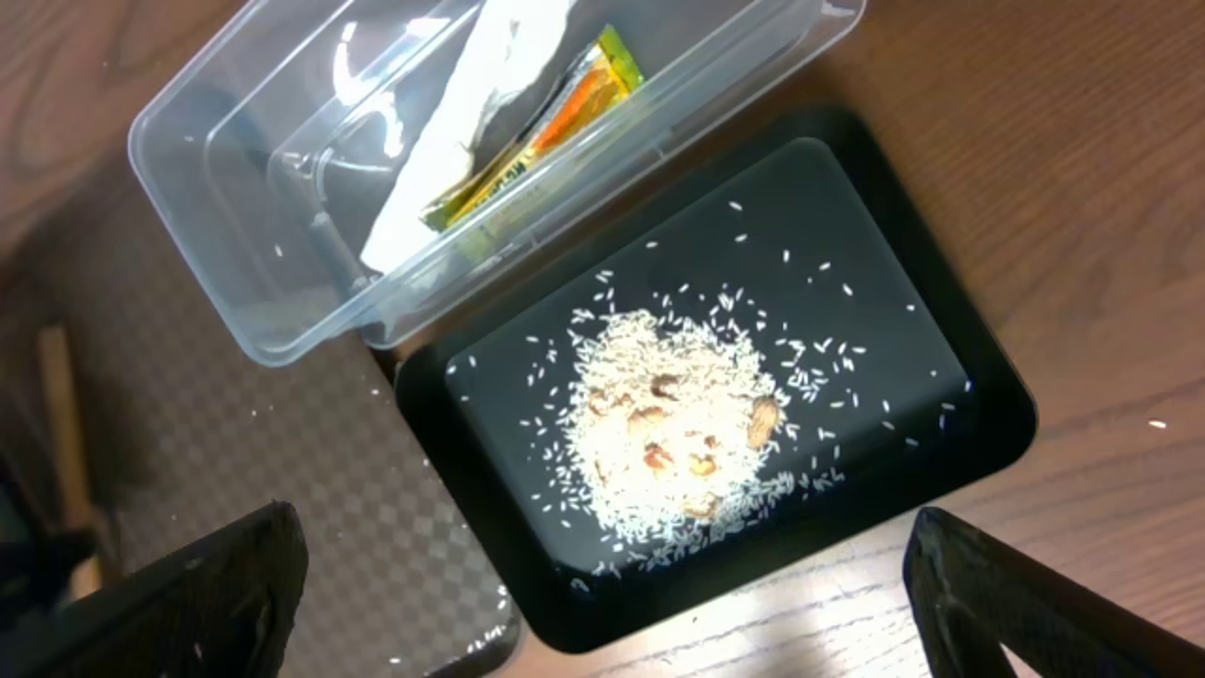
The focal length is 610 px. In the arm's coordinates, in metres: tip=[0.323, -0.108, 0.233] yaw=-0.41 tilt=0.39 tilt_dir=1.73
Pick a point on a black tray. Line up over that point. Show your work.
Black tray: at (801, 189)
Where the gripper would land: (698, 358)
Offset right in the picture ≈ 0.050 m
Offset up in the picture ≈ 0.088 m
Picture right, in the arm's axes = (cos(yaw), sin(yaw)) = (cos(-0.41), sin(-0.41)) = (0.917, -0.399)
Picture up, in the arm's axes = (-sin(yaw), cos(yaw)) = (0.399, 0.917)
Move = offset right × picture right + offset up × picture up = 0.050 × (0.917, -0.399) + 0.088 × (0.399, 0.917) = (0.081, 0.061) m
Target = tip + move = (0.323, -0.108) + (0.081, 0.061) = (0.404, -0.047) m
Distance to move = √(0.081² + 0.061²) = 0.101 m
Lined up before moving (within 0.02 m)? 0.101 ≥ 0.02, so no
